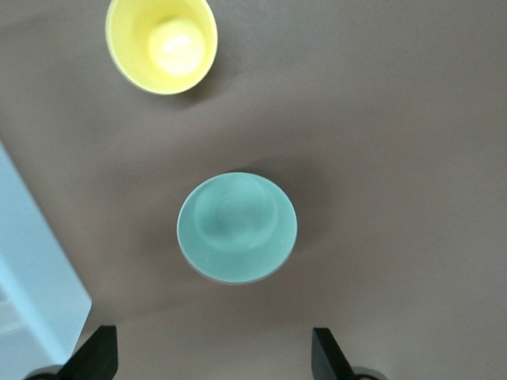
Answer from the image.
1. What's the along-axis gap between the gripper tips and the cup @ (x=237, y=221)?
A: 18 in
B: 8 in
C: 4 in
B: 8 in
2. Where's the cup @ (x=237, y=221) relative to the claw, left or right?
A: left
B: right
B: right
3. Up or down, and how much, to bring the fingers in line with the cup @ (x=237, y=221) in the wrist camera picture?
A: down by 1 in
B: up by 1 in
B: up by 1 in
